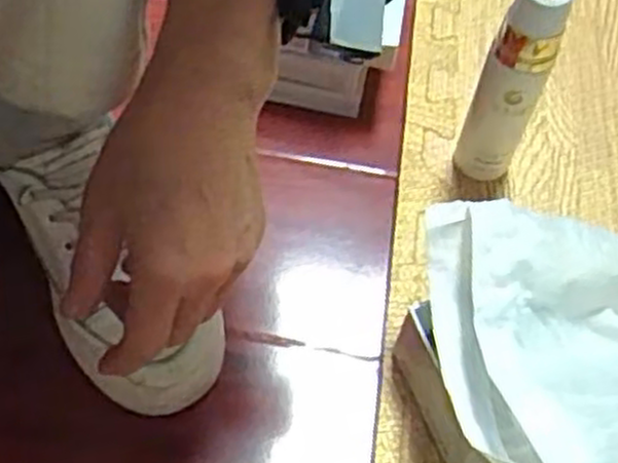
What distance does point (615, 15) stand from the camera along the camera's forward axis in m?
0.689

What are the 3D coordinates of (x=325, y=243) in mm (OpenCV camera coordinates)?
(12, 9, 596)

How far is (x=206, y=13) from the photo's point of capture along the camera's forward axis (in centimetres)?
33.2

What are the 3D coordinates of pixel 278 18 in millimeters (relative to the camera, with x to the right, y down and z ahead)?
(-13, -93, 357)

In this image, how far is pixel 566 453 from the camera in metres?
0.377

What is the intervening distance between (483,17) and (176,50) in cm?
41.2

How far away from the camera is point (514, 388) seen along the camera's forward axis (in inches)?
15.86

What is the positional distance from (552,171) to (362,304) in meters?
0.173

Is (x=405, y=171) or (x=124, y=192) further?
(x=405, y=171)

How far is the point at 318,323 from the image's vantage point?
567mm

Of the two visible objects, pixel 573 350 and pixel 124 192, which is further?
pixel 573 350

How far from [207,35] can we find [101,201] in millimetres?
84

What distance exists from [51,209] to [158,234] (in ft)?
0.498

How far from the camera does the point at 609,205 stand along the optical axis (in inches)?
22.72

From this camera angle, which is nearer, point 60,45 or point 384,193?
point 60,45

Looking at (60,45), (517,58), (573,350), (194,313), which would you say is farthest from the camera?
(517,58)

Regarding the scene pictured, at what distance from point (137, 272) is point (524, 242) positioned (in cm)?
21.2

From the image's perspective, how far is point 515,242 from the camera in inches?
17.46

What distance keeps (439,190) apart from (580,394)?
21.2 cm

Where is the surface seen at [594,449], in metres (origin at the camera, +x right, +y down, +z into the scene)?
(0.130, 0.099, 0.379)

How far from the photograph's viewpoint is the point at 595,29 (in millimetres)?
681

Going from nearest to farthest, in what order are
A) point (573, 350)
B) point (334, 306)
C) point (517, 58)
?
point (573, 350)
point (517, 58)
point (334, 306)

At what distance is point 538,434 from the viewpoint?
0.383 meters
